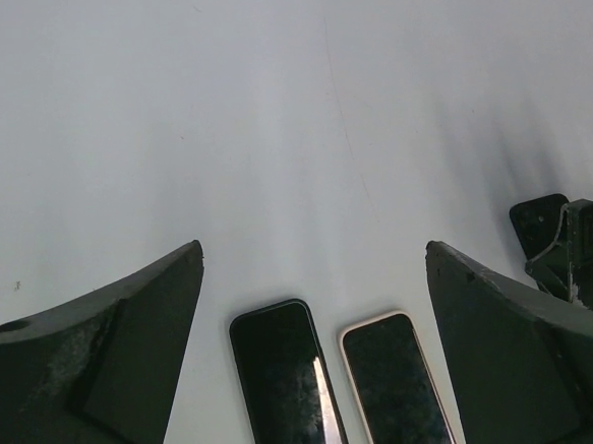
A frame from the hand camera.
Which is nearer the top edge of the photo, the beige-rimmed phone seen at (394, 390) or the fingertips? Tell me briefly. The fingertips are nearer the top of the photo than the beige-rimmed phone seen at (394, 390).
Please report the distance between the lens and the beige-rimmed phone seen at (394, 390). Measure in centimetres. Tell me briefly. The beige-rimmed phone seen at (394, 390) sits 35.2 cm from the camera.
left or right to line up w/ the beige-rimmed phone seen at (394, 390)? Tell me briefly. Measured against the claw, the beige-rimmed phone seen at (394, 390) lies right.
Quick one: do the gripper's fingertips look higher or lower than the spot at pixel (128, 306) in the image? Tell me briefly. The gripper's fingertips are higher in the image.
